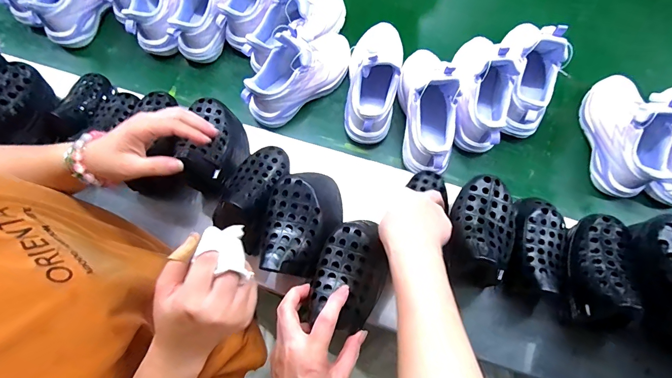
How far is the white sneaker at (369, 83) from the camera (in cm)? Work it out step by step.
Edge pixels: (384, 22), (359, 143)
Actual span parallel to the image plane ≈ 20.3 cm
Span in pixels = √((384 − 359)² + (143 − 22)²) = 124 px
Focal length ≈ 360 px
Depth = focal length × actual span ÷ span in pixels = 360 × 20.3 ÷ 124 = 58.9 cm
